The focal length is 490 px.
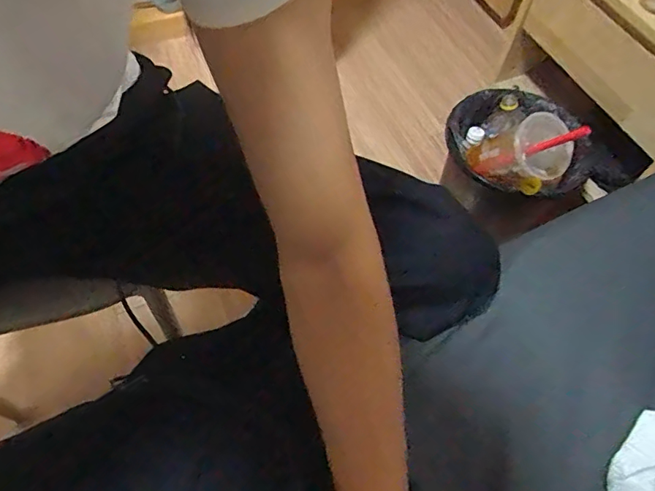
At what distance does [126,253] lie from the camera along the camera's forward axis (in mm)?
538

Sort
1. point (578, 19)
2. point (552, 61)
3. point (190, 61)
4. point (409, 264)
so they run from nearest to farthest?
1. point (409, 264)
2. point (190, 61)
3. point (578, 19)
4. point (552, 61)

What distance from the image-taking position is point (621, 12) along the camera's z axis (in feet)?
2.534

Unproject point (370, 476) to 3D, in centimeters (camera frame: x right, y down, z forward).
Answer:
(3.0, 16.0, 33.8)

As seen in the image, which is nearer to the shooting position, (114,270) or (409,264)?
(409,264)

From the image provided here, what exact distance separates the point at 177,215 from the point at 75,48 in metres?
0.331

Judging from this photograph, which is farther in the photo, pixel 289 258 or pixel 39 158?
pixel 289 258

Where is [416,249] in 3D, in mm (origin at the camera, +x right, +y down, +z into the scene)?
(89, 4, 486)

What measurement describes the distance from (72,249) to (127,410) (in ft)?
0.591

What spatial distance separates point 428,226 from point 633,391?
0.311 metres

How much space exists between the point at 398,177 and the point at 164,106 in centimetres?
25.5

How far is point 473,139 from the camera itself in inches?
36.87

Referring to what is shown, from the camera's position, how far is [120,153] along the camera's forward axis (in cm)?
51.8

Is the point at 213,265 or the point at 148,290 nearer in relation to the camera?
the point at 213,265

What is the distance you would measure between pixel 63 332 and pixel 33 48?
0.843m

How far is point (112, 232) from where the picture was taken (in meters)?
0.533

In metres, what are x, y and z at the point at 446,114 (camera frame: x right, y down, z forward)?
(0.303, -0.334, 1.239)

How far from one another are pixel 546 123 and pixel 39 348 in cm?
95.7

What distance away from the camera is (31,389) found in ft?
2.861

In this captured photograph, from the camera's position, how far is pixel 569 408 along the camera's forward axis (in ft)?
1.836

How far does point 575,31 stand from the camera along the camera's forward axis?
86.6 cm

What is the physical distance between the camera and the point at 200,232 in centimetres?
53.9

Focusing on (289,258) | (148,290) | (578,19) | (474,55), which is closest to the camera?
(289,258)
